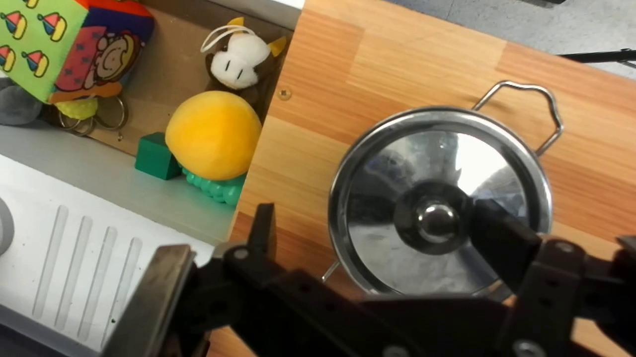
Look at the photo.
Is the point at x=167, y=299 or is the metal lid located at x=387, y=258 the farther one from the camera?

the metal lid located at x=387, y=258

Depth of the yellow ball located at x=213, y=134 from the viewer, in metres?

0.245 m

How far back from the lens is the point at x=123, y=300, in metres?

0.248 m

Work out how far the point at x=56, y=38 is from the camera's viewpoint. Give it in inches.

9.5 in

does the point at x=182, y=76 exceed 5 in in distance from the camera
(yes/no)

yes

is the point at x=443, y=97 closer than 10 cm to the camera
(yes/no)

no

